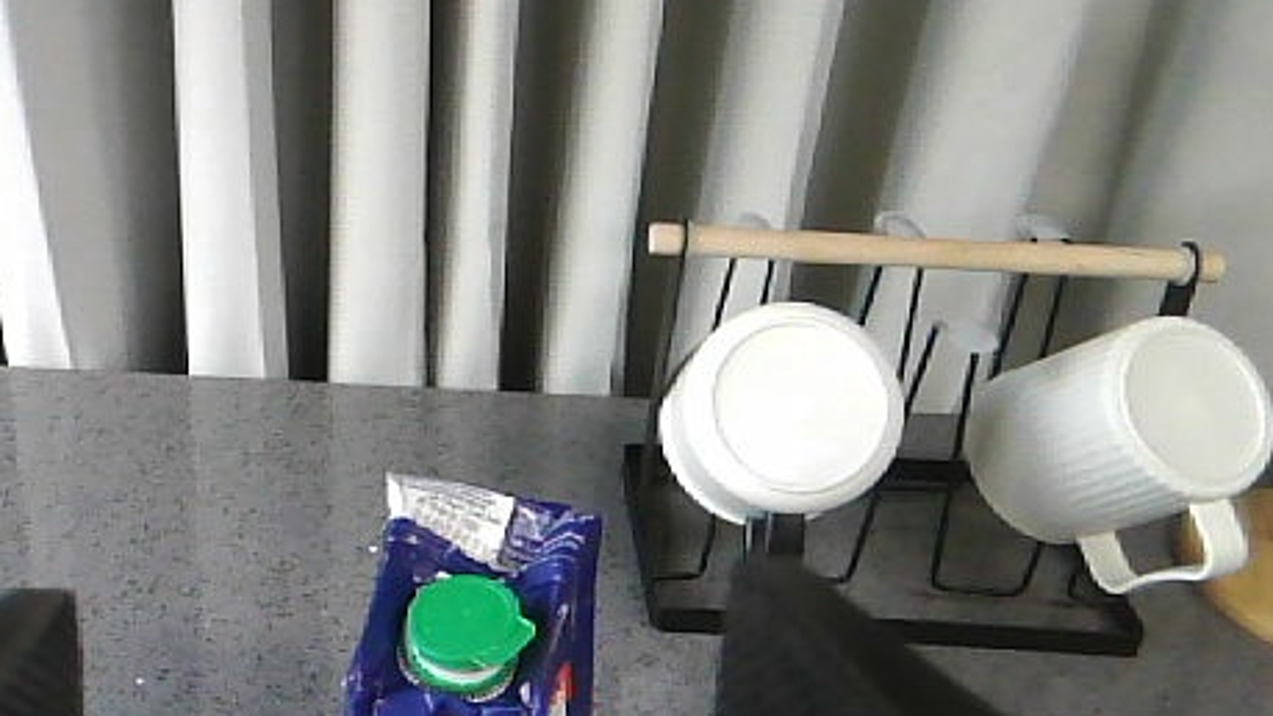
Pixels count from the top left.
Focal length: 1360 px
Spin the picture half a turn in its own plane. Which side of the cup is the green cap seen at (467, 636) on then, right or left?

Right

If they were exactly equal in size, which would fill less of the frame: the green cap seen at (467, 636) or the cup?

The cup

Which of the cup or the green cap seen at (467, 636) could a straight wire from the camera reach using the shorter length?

The green cap

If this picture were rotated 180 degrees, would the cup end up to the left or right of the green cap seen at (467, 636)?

Left

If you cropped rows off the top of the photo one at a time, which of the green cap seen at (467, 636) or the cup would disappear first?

The cup

